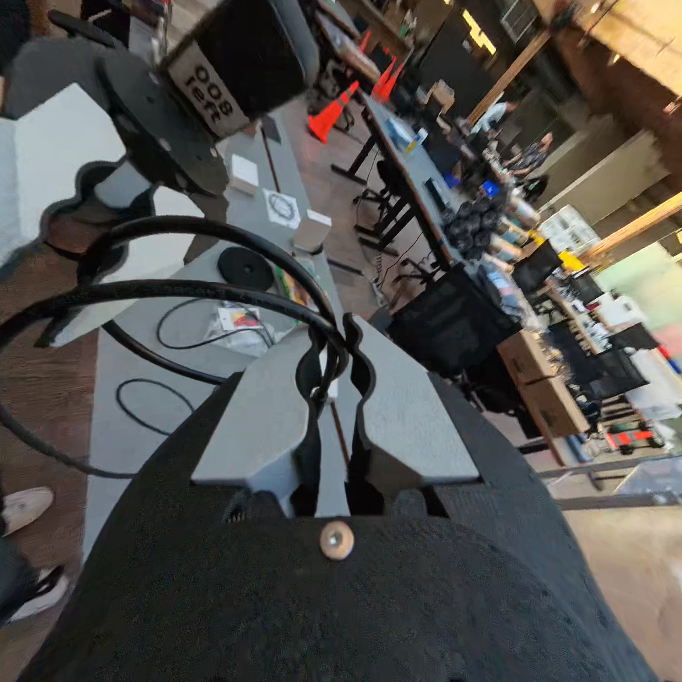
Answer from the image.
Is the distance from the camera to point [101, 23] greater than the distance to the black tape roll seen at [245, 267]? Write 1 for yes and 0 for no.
1
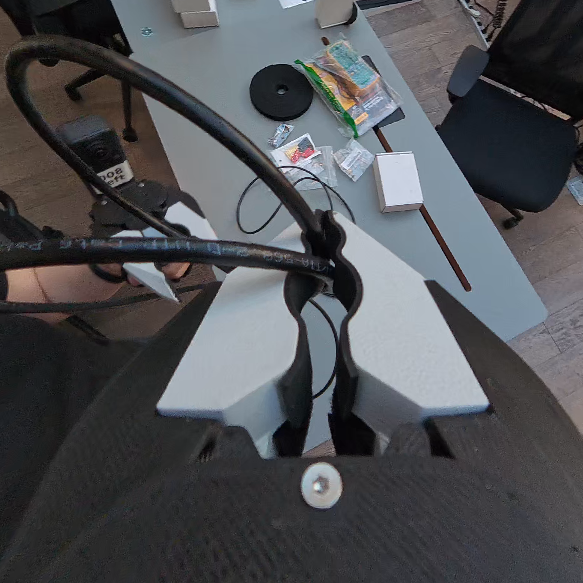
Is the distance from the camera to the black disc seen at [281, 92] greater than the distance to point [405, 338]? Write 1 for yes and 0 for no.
1
